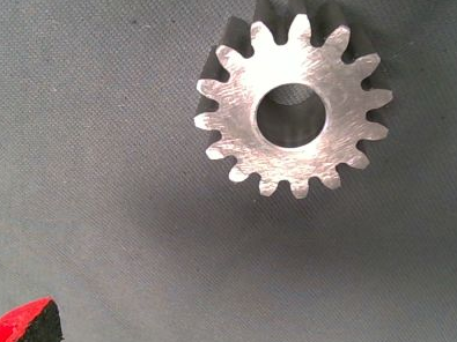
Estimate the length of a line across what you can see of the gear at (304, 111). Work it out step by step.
True size ≈ 4.1 cm
Edge pixels: (230, 46), (366, 166)
Apparent size = √((366 - 230)² + (166 - 46)²) = 181 px
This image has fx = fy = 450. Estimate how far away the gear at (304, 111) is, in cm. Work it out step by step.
Distance = focal length × true size / apparent size = 450 × 4.1 / 181 = 10.2 cm
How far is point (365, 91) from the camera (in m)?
0.092
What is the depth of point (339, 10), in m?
0.097
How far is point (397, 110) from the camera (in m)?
0.119
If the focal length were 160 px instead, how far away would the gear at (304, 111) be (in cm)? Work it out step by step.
Distance = focal length × true size / apparent size = 160 × 4.1 / 181 = 3.6 cm
